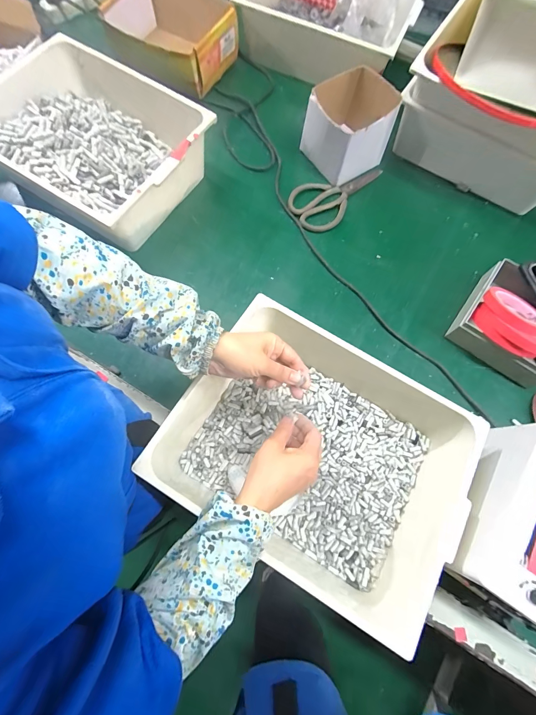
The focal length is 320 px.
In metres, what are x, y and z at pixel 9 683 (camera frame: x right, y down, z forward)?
(-0.116, 0.147, 0.146)

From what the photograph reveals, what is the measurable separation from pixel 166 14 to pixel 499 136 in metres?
0.800

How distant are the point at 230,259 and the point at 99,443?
1.491 feet

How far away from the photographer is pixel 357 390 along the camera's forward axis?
512 millimetres

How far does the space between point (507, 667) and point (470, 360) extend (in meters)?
0.428

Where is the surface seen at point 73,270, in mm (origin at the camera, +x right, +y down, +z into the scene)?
(-178, -80, 298)

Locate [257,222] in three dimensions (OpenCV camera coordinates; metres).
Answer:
(-0.021, -0.270, 0.649)

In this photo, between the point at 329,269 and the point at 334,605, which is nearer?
the point at 334,605

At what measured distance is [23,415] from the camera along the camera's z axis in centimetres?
20.7

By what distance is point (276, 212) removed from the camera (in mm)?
653

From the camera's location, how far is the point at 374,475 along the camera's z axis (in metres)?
0.472

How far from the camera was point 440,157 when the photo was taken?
647 millimetres

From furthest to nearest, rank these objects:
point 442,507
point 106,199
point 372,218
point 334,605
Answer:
point 372,218 → point 106,199 → point 442,507 → point 334,605

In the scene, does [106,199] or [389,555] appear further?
[106,199]

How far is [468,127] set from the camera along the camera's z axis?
1.857ft

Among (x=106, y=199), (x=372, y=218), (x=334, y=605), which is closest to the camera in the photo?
(x=334, y=605)

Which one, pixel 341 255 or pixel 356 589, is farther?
pixel 341 255

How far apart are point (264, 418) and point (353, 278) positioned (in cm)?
31.2

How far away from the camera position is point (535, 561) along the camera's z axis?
0.362 m

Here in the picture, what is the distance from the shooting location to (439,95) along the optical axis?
543mm

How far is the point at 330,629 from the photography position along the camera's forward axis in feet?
3.724

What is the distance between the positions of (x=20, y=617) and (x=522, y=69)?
784 mm

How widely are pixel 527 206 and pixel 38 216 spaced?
2.662 feet
